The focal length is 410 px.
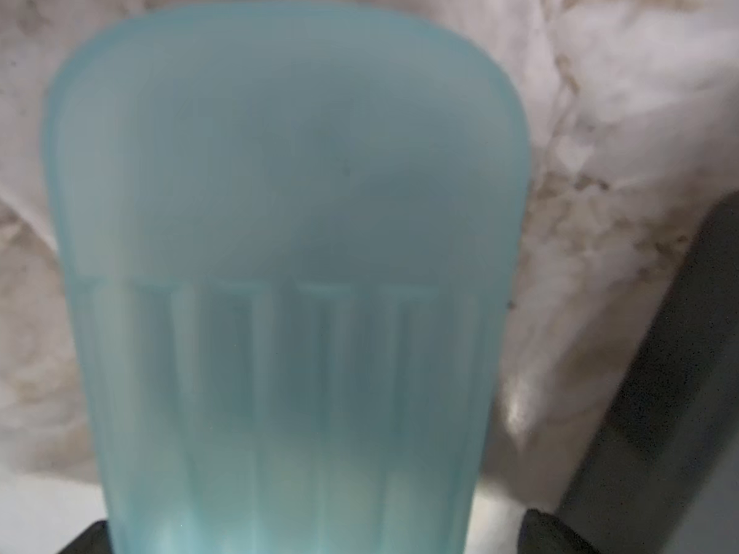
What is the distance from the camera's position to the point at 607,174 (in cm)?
8.4

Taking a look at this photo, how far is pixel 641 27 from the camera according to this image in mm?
78

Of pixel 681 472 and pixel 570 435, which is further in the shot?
pixel 570 435

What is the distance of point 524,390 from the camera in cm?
9.5

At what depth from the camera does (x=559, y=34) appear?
0.253ft

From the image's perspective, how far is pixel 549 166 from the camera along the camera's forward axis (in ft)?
0.272

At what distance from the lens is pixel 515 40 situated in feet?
0.252

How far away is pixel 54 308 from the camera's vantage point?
0.273 ft

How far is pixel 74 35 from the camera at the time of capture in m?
0.071

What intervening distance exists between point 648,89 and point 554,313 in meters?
0.041

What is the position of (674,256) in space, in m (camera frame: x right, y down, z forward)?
(0.059, -0.003, 0.089)

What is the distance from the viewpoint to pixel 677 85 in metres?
0.081

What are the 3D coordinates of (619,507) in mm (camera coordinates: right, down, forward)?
(49, 43, 86)

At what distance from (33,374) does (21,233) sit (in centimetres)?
3.2

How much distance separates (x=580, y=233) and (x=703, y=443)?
0.039 metres

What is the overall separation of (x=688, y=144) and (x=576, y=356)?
0.138ft

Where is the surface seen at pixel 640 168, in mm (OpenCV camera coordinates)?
(49, -18, 84)

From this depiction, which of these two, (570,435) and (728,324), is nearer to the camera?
(728,324)

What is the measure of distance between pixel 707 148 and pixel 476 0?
4.9cm
